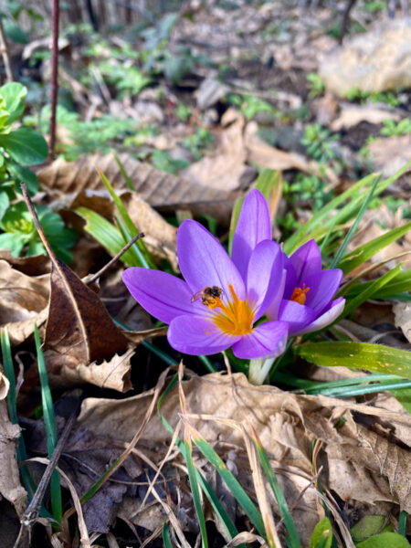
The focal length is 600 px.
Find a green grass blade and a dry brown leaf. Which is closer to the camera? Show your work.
Green grass blade: pixel (48, 427), depth ≈ 19.9 cm
Dry brown leaf: pixel (142, 180), depth ≈ 31.9 cm
Compare the depths: 19.9 < 31.9
Closer to the camera: green grass blade
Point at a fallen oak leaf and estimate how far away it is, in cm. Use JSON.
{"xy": [77, 313], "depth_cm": 21.0}
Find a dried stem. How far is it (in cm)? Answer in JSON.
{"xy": [46, 476], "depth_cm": 18.9}
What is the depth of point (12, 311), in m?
0.232
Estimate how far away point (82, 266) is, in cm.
27.0
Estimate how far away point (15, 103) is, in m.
0.230
